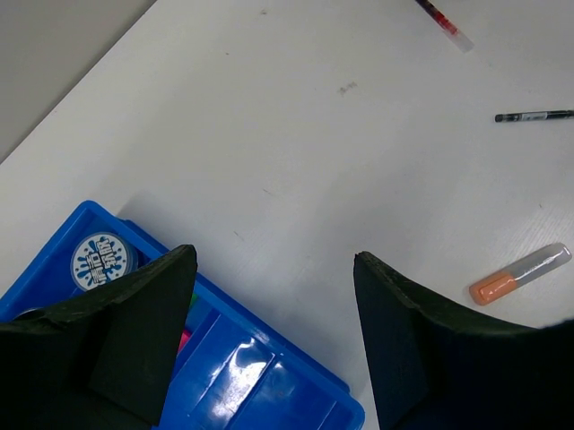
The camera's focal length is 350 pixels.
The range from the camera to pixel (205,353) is 399 millimeters.
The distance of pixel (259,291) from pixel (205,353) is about 92 millimeters.
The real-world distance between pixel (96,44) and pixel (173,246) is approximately 303 millimeters.
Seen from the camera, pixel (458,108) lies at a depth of 445 millimeters.
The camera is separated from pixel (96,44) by 477 millimeters.
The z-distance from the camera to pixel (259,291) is 414 millimeters.
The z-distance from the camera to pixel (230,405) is 385 millimeters.
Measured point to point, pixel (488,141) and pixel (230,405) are 436 millimeters apart.
